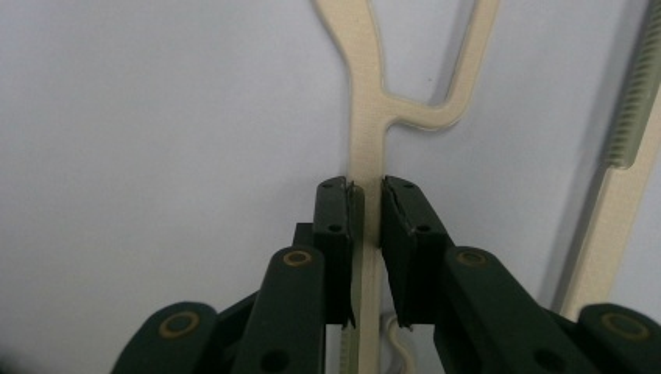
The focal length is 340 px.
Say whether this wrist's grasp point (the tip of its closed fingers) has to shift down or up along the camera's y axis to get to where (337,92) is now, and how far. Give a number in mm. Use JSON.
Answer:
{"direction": "up", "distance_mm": 35}

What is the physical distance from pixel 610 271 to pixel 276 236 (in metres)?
0.099

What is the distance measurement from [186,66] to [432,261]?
0.092 metres

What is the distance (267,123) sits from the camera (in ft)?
0.350

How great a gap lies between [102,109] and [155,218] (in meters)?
0.039

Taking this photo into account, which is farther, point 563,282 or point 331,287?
point 563,282

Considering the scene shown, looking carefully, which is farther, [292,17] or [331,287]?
[292,17]

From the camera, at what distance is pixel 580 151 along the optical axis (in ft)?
0.348

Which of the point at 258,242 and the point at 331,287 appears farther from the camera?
the point at 258,242

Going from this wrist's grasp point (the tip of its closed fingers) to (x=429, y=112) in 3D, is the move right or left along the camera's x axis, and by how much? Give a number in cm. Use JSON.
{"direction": "right", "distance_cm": 2.1}

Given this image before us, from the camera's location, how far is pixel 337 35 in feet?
0.299

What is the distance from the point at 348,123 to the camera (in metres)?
0.098

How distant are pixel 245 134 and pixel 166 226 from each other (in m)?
0.040

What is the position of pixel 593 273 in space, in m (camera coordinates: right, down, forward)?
(0.075, 0.025, 0.096)

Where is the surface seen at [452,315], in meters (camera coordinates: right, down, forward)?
(0.023, 0.024, 0.064)

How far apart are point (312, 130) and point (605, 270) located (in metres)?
0.095

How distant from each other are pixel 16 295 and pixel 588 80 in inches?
7.78

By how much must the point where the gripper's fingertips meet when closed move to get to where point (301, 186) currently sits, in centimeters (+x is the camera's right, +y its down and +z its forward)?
(-1.9, -0.8, -0.5)

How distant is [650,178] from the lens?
0.324 feet

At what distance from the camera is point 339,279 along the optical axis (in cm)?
7.2

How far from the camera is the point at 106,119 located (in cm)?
10.7

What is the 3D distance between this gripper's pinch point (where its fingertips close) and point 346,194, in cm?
2.6

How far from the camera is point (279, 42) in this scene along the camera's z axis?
0.341ft

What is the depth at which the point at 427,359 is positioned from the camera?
0.323 ft

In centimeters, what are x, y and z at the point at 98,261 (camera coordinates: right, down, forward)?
(-7.7, 2.4, 11.1)
